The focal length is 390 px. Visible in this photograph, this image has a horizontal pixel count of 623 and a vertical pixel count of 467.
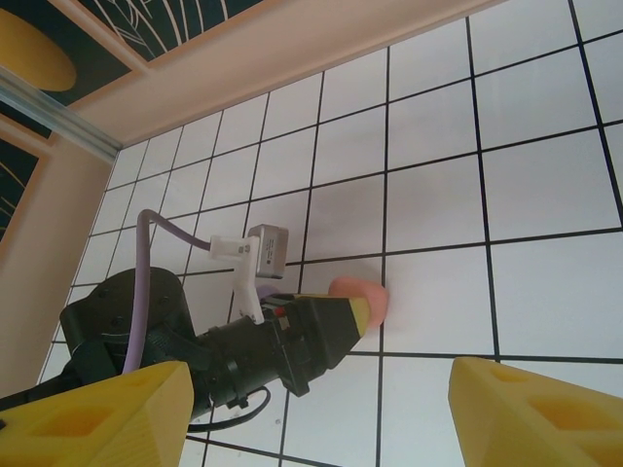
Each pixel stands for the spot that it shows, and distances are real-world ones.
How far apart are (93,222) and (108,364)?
2.081 feet

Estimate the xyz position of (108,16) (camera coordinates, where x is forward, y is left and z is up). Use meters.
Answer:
(0.558, 0.297, 0.325)

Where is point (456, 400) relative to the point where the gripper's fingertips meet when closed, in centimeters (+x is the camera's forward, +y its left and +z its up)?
(-0.3, -3.2, -0.4)

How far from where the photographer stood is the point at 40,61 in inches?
25.82

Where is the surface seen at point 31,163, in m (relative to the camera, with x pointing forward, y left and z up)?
(0.730, 0.537, 0.141)

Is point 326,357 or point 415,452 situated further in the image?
point 415,452

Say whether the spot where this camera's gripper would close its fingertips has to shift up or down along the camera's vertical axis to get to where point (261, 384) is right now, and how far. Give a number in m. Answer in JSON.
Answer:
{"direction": "down", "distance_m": 0.073}

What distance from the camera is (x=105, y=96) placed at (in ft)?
2.364

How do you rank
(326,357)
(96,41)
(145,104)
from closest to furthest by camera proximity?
(326,357)
(96,41)
(145,104)

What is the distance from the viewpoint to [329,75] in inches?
21.76

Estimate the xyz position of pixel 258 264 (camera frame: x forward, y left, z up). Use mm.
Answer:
(292, 40, -20)

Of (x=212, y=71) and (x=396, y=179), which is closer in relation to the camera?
(x=396, y=179)

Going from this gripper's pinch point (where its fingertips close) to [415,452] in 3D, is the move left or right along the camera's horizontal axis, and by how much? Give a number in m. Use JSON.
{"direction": "right", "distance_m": 0.083}

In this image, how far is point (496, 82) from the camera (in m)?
0.407

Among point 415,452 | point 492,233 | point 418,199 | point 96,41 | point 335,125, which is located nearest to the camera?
point 415,452

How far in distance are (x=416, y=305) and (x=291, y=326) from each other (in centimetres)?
13.7

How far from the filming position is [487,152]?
1.255 ft

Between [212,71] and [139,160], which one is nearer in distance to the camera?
[212,71]

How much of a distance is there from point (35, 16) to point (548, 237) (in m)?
0.743

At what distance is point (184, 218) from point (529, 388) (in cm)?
58.5

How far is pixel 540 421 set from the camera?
62 mm

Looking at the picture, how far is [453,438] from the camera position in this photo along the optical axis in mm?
303

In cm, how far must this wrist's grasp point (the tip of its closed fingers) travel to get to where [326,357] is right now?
20.7

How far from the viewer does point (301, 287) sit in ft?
1.430

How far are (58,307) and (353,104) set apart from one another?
0.655 metres

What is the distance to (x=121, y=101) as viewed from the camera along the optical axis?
0.730 meters

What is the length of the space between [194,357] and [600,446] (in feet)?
0.708
